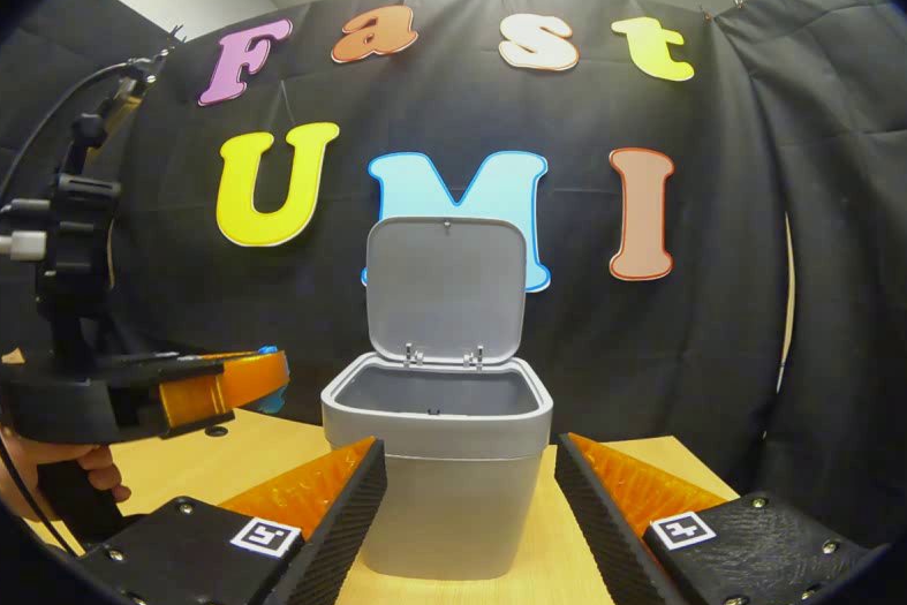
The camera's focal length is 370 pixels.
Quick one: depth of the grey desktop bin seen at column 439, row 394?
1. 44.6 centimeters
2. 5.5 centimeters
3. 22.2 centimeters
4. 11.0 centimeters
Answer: 1. 44.6 centimeters
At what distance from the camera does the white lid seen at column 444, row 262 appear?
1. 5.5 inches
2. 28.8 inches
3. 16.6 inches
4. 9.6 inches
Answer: 3. 16.6 inches
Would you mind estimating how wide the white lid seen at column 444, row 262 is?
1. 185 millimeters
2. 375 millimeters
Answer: 1. 185 millimeters
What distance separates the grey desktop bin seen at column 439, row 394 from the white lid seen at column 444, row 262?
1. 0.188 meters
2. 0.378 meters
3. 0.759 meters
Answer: 1. 0.188 meters
